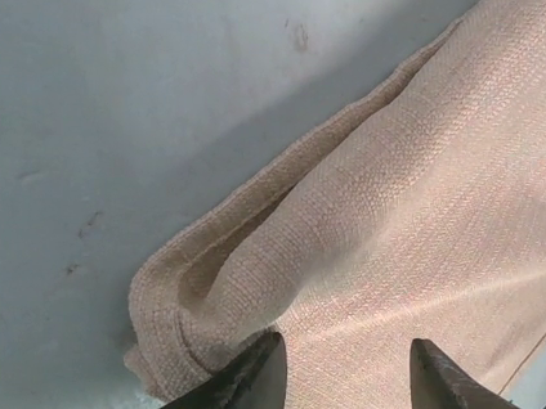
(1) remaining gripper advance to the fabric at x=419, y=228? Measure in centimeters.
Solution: approx. 4.3 centimeters
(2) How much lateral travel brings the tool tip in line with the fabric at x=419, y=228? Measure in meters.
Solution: right by 0.025 meters
